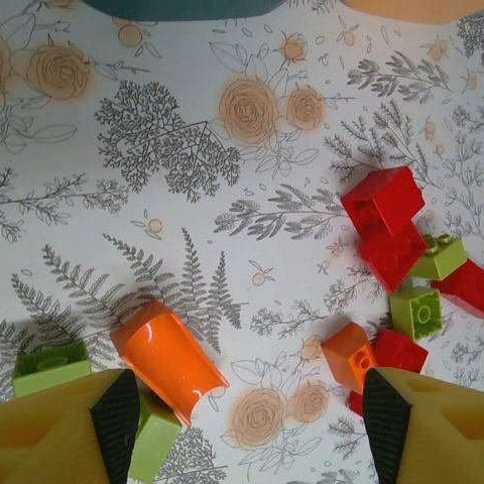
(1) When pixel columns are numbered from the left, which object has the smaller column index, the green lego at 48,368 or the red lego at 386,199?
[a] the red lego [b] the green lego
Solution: b
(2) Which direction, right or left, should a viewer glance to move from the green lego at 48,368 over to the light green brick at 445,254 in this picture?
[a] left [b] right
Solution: b
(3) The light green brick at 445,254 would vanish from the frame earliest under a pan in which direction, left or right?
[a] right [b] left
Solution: b
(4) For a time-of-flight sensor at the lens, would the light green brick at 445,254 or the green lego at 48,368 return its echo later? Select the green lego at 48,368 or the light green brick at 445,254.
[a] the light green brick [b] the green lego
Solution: a
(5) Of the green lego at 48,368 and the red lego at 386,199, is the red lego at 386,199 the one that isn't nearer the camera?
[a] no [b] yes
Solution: b
